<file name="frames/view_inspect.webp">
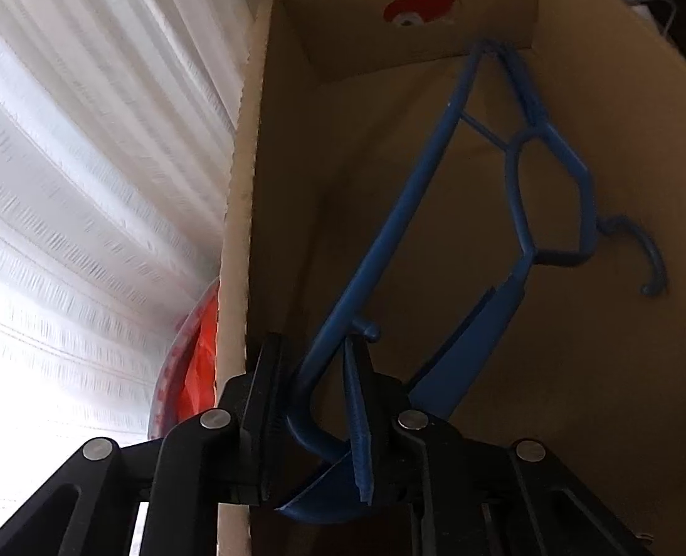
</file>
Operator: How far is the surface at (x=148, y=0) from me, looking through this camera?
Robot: About 19.1 cm
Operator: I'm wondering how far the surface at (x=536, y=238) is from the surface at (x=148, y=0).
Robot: About 30.4 cm
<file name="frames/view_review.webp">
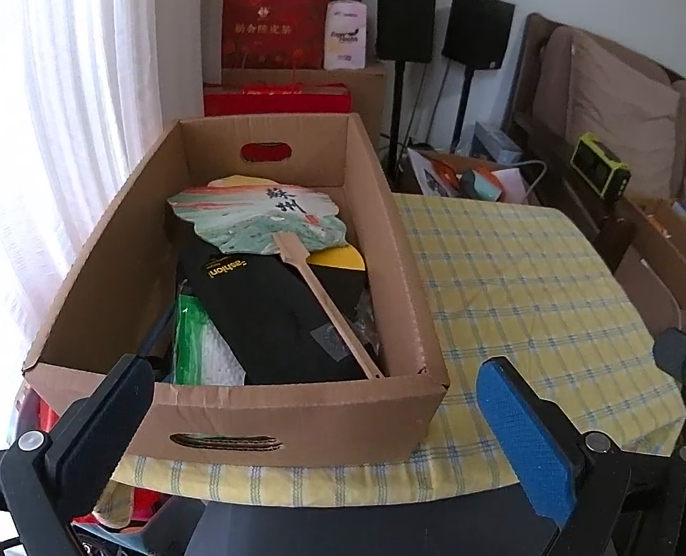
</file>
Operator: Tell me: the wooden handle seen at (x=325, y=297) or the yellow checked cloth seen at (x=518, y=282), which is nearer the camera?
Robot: The wooden handle
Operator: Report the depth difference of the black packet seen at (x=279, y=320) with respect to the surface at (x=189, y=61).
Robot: About -20.1 cm
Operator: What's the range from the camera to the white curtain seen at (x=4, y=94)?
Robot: About 25.2 cm
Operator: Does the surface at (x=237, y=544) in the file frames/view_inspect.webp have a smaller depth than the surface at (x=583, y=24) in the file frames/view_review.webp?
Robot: Yes
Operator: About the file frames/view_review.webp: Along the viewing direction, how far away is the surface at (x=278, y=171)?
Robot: About 50.6 cm
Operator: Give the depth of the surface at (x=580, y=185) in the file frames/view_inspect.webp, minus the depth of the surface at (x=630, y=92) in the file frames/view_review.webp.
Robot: -62.5 cm
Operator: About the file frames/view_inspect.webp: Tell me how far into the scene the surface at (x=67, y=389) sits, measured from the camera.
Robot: About 26.4 cm
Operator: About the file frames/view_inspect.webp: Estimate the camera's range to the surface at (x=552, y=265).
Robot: About 20.5 cm
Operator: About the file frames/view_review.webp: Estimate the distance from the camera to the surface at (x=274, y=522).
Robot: About 23.0 cm
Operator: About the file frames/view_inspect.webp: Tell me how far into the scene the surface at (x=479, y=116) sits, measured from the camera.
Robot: About 26.7 cm
